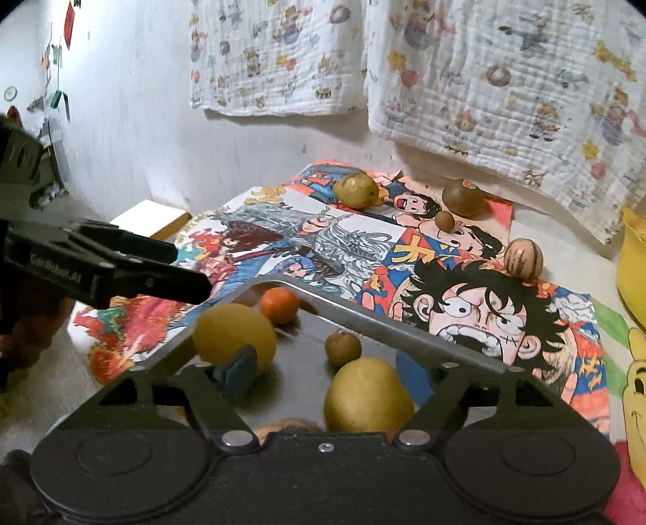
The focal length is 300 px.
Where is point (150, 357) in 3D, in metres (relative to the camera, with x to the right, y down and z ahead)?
(-0.144, 0.064, 0.211)

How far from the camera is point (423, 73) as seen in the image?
0.338 m

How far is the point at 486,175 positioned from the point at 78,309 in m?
0.575

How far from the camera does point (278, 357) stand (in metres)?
0.237

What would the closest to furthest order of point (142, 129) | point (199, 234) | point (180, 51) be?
point (199, 234), point (180, 51), point (142, 129)

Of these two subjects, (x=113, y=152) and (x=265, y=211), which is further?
(x=113, y=152)

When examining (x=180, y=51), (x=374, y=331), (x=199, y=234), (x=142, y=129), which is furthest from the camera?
(x=142, y=129)

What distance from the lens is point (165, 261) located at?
0.241 metres

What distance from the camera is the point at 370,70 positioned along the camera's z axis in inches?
14.16

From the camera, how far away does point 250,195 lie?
0.441 m

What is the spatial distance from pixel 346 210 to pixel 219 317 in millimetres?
284

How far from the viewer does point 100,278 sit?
0.098m

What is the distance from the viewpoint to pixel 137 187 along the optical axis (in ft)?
3.819

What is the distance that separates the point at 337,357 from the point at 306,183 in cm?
34.5

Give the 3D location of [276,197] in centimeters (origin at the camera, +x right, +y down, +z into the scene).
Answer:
(-7.5, -12.1, 43.7)

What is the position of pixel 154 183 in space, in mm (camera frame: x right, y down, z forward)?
(-702, -388, 1043)

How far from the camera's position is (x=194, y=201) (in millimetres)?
934

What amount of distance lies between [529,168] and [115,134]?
61.40 inches

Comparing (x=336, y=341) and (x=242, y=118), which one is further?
(x=242, y=118)

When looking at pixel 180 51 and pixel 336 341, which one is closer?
pixel 336 341

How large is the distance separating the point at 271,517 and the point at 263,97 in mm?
668

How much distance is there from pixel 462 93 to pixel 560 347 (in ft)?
1.148

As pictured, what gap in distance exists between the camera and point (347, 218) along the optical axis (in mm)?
408
